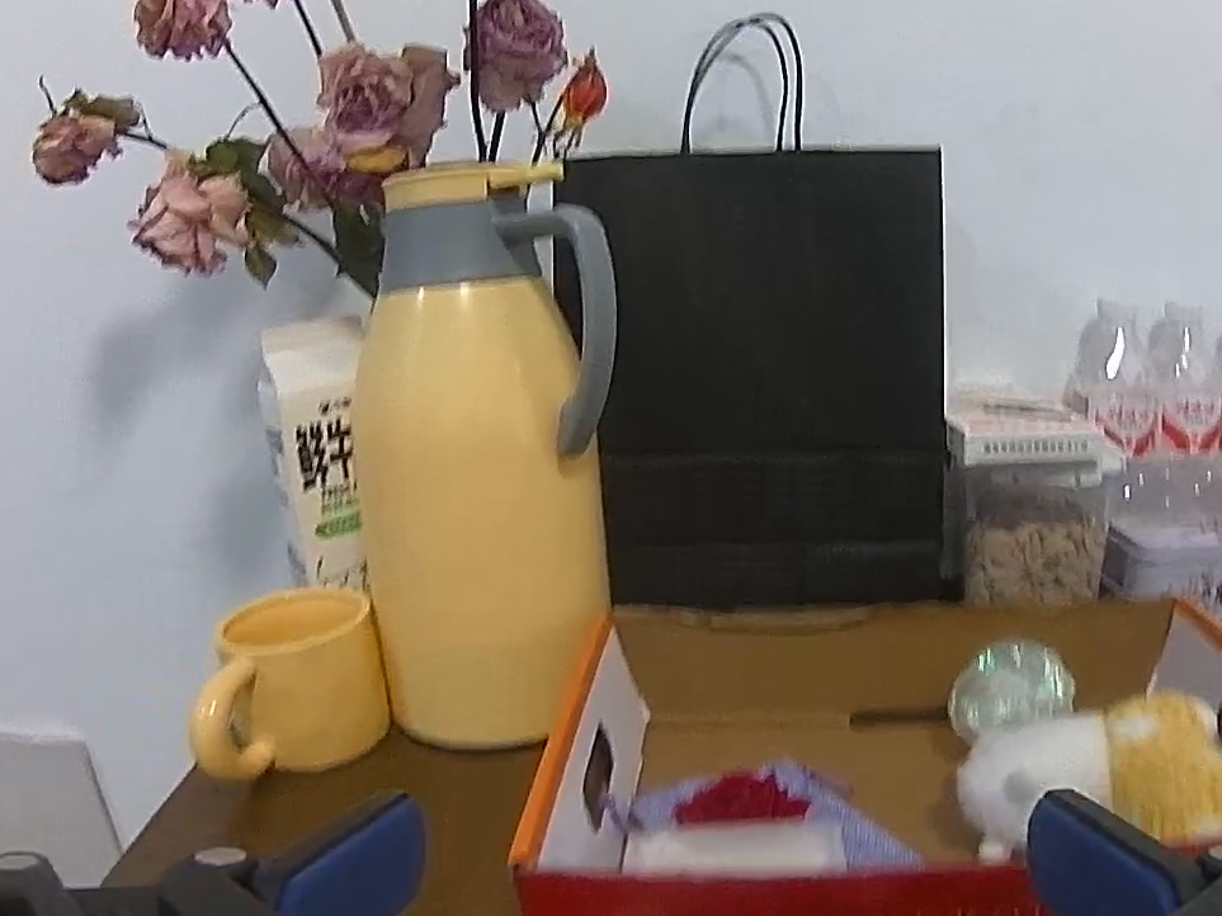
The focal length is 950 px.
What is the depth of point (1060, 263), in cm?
69.1
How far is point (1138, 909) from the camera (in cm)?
10.4
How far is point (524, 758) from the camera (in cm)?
50.3
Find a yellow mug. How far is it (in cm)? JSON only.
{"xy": [296, 680], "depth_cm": 47.3}
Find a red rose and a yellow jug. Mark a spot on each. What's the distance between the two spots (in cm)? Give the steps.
Red rose: at (748, 798), depth: about 39.4 cm
Yellow jug: at (481, 505), depth: about 47.5 cm
Gap in the image plane: about 18.7 cm
Depth gap = 47.5 - 39.4 = 8.1 cm
Straight-line distance = sqrt(gap in the image plane^2 + depth gap^2) = sqrt(18.7^2 + 8.1^2) = 20.4 cm
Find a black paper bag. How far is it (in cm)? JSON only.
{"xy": [772, 376], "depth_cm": 60.8}
